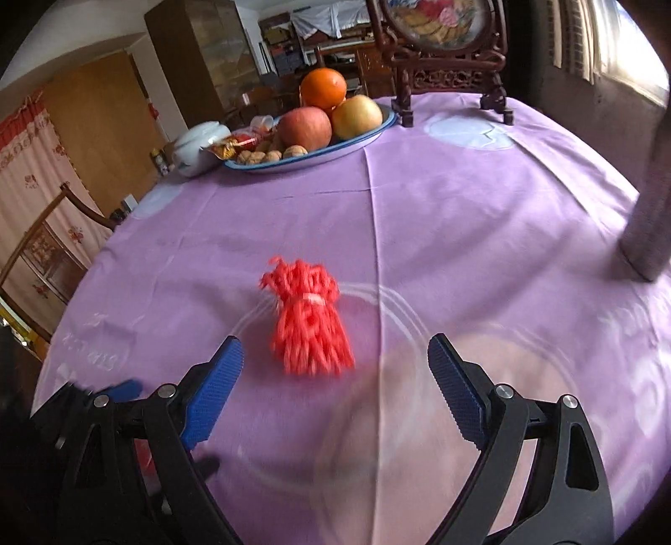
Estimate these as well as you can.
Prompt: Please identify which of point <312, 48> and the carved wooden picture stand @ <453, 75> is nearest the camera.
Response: carved wooden picture stand @ <453, 75>

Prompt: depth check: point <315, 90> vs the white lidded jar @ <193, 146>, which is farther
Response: white lidded jar @ <193, 146>

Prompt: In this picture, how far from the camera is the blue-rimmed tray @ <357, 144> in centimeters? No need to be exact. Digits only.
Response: 33

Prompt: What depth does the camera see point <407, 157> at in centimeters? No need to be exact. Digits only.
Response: 30

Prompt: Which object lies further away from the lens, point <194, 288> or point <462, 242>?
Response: point <194, 288>

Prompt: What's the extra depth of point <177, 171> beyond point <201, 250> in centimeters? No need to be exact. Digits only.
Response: 27

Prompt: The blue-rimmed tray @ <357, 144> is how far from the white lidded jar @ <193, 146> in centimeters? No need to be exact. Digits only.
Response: 31

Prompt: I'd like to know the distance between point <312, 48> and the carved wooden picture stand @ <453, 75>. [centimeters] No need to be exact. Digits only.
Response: 475

